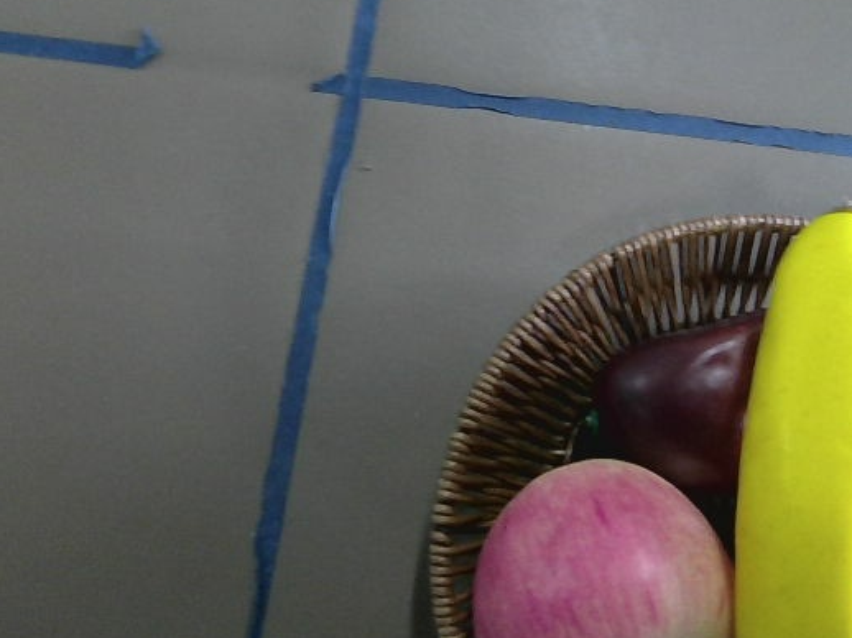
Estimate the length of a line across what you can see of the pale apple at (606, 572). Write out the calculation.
Physical size: about 7.7 cm
Edge pixels: (476, 572), (731, 572)
Apparent size = 731 - 476 = 255 px
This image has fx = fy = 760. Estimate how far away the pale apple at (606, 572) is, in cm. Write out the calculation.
Distance from the camera = focal length * physical size / apparent size = 760 * 7.7 / 255 = 22.9 cm
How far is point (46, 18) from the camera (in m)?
0.332
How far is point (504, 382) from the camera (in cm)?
27.0
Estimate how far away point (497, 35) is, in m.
0.341
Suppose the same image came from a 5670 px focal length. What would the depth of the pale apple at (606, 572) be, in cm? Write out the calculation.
Distance from the camera = focal length * physical size / apparent size = 5670 * 7.7 / 255 = 171.2 cm
